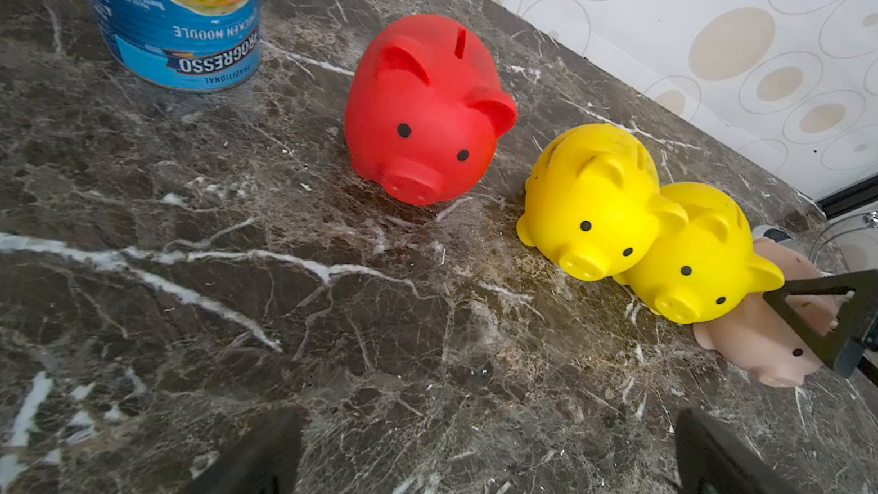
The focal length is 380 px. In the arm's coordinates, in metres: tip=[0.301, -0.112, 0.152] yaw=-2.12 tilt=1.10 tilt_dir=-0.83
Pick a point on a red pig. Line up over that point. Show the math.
Red pig: pixel (425, 112)
Going straight down, the gripper lands at: (358, 452)
Offset right in the image: about -0.010 m (measured parallel to the ground, though from here the point appears right of the landing spot)
Offset up in the image: about 0.148 m
Image right, in the arm's axes = (cos(yaw), sin(yaw)) = (cos(-2.12), sin(-2.12)) = (-0.522, -0.853)
Image up, in the arm's axes = (-sin(yaw), cos(yaw)) = (0.853, -0.522)
Move = offset right * image right + offset up * image up = -0.010 * (-0.522, -0.853) + 0.148 * (0.853, -0.522) = (0.131, -0.069) m
New position = tip + move = (0.301, -0.112) + (0.131, -0.069) = (0.432, -0.181) m
Length of the move = sqrt(0.131^2 + (-0.069)^2) = 0.148 m
Already lined up (within 0.02 m)? 0.148 >= 0.02, so no
